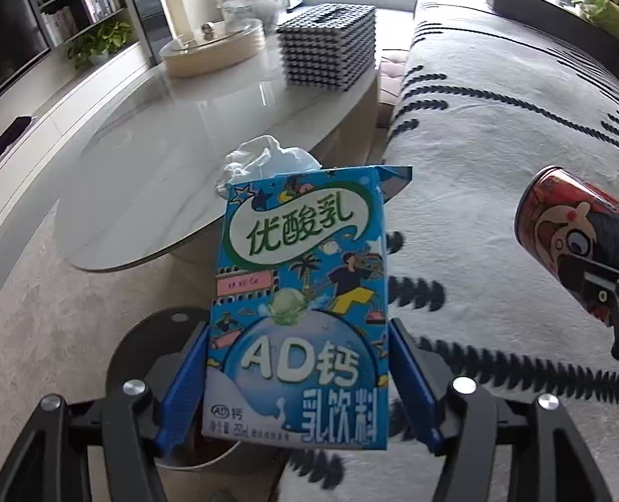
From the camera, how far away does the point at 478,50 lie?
1.490ft

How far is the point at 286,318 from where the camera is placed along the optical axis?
103 millimetres

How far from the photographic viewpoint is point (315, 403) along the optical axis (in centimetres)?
8.9

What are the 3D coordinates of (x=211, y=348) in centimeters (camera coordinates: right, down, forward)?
(-3.5, 3.5, 10.3)

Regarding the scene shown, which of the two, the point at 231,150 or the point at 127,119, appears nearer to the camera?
the point at 231,150

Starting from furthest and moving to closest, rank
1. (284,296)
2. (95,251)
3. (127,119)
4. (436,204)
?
(127,119)
(95,251)
(436,204)
(284,296)

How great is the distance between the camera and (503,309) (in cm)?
19.8

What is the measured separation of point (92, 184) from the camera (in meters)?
0.39

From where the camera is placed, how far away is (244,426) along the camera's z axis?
8.9 cm

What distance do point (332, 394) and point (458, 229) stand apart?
0.21 meters

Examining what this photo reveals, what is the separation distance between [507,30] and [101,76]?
84.16 inches

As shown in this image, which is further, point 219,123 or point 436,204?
point 219,123

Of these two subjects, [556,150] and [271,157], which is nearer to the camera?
[271,157]

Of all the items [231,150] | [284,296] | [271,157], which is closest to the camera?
[284,296]

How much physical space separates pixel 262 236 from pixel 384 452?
15.3 cm

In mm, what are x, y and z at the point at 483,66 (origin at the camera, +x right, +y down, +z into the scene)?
(312, -325, 410)

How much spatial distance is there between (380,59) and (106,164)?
534 millimetres

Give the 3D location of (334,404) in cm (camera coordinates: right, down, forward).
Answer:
(0.8, 4.8, 8.8)

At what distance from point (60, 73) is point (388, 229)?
2.35m

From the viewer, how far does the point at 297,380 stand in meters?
0.09

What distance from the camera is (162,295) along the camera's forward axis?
0.72 meters

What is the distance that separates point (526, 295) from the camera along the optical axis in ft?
0.66
